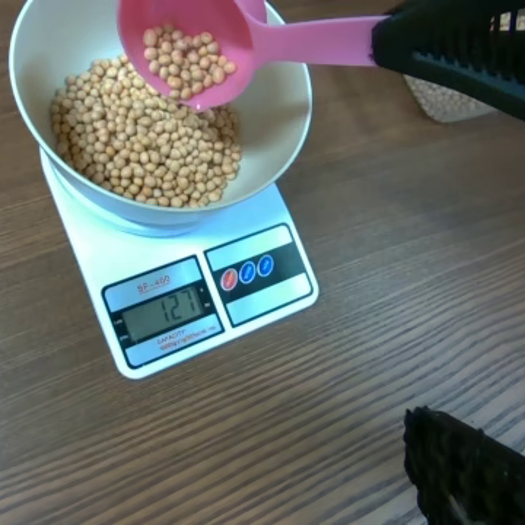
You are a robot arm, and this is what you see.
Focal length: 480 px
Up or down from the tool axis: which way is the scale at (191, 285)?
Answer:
In the gripper's own frame, the vertical direction toward the scale at (191, 285) is down.
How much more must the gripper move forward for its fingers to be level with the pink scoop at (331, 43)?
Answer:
Counting only the direction the gripper points, the pink scoop at (331, 43) is ahead of the jaw tips by 14.8cm.
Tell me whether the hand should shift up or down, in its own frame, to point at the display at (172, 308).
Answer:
For pointing at the display at (172, 308), the required vertical shift in the end effector's frame is down.
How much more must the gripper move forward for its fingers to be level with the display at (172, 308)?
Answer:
Counting only the direction the gripper points, the display at (172, 308) is ahead of the jaw tips by 19.7cm.
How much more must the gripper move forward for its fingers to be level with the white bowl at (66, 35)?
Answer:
Counting only the direction the gripper points, the white bowl at (66, 35) is ahead of the jaw tips by 24.6cm.
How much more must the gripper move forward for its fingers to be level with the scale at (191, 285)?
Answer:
Counting only the direction the gripper points, the scale at (191, 285) is ahead of the jaw tips by 20.7cm.
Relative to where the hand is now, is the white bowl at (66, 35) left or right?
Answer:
Measured against the claw, the white bowl at (66, 35) lies left.
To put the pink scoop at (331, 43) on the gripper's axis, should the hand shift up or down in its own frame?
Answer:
In the end effector's frame, the vertical direction toward the pink scoop at (331, 43) is up.
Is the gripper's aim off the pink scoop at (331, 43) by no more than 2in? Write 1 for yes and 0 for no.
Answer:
0
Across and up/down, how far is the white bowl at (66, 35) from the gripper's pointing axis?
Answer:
The in-plane displacement from the gripper axis to the white bowl at (66, 35) amounts to 8.0cm left and 7.0cm up.
